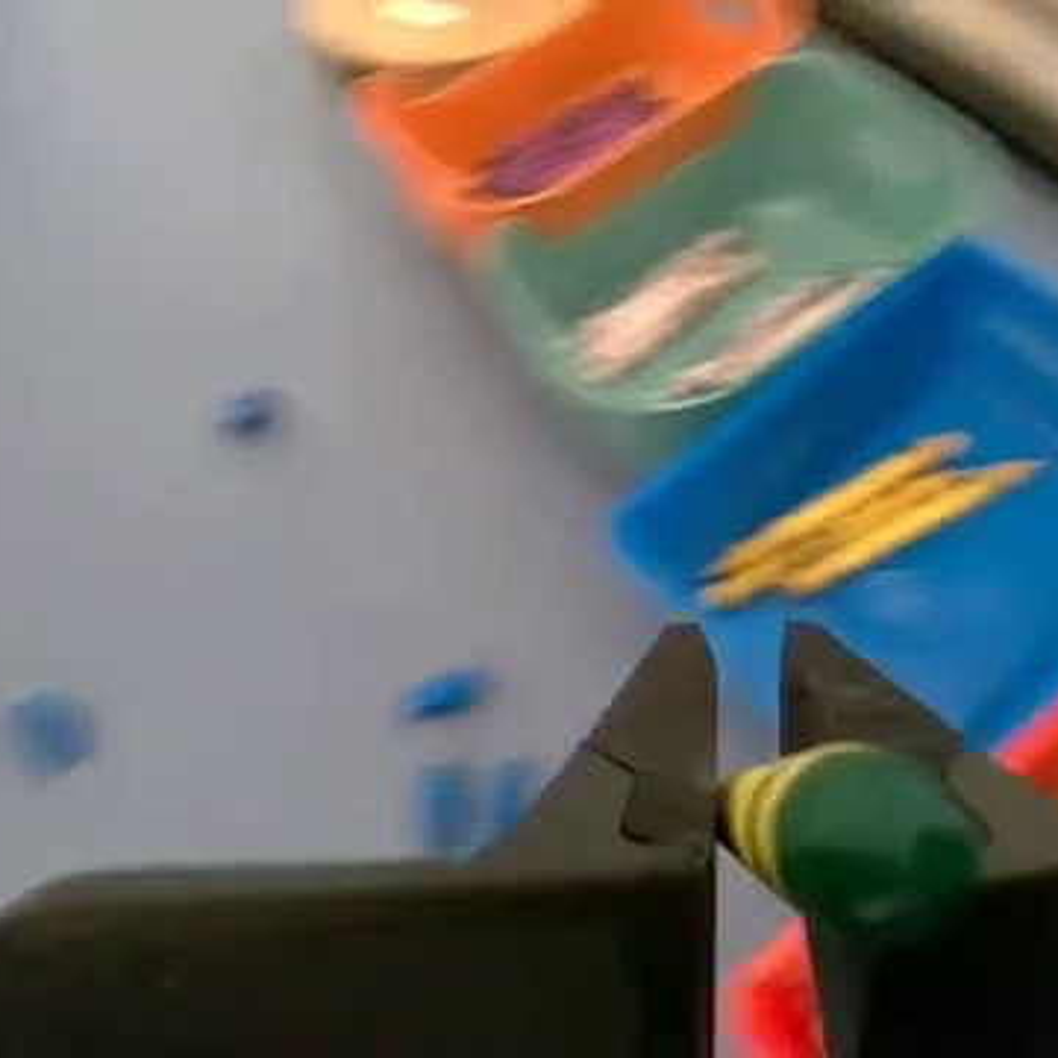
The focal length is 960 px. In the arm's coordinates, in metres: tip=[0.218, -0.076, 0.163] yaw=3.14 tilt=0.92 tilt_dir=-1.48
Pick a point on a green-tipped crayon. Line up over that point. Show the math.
Green-tipped crayon: at (850, 830)
Spot straight below the gripper: (766, 931)
Error right in the picture ≈ 0.007 m
Error up in the picture ≈ -0.026 m, after correcting for the viewing angle (in raw pixels, the point is above the landing spot)
Picture right, in the arm's axes = (cos(yaw), sin(yaw)) = (cos(3.14), sin(3.14)) = (-1.000, 0.002)
Picture up, in the arm's axes = (-sin(yaw), cos(yaw)) = (-0.002, -1.000)
Move = error right * picture right + error up * picture up = 0.007 * (-1.000, 0.002) + (-0.026) * (-0.002, -1.000) = (-0.007, 0.026) m
Target = tip + move = (0.218, -0.076) + (-0.007, 0.026) = (0.211, -0.050) m
Distance to move = sqrt((-0.007)^2 + 0.026^2) = 0.027 m
Already lined up (within 0.02 m)? 0.027 >= 0.02, so no
